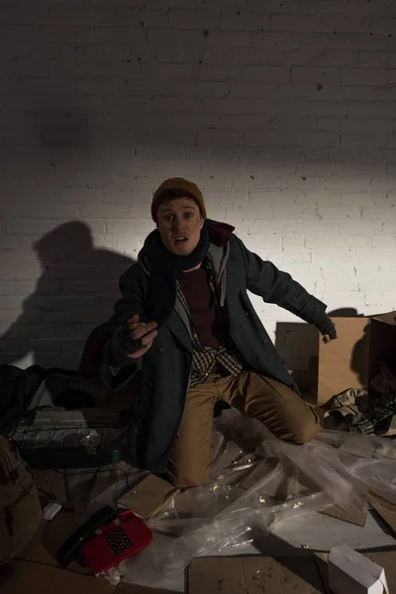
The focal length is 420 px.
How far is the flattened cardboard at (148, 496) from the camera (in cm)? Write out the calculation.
Edge pixels: (118, 504), (178, 490)
Physical size: about 23.0 cm
Size in pixels = sqrt((178 - 118)^2 + (504 - 490)^2) = 62 px
Depth = focal length * physical size / size in pixels = 420 * 23.0 / 62 = 155.8 cm
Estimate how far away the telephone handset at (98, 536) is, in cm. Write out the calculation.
Edge pixels: (62, 566), (134, 513)
Physical size: about 28.7 cm
Size in pixels = sqrt((134 - 62)^2 + (566 - 513)^2) = 89 px
Depth = focal length * physical size / size in pixels = 420 * 28.7 / 89 = 135.4 cm
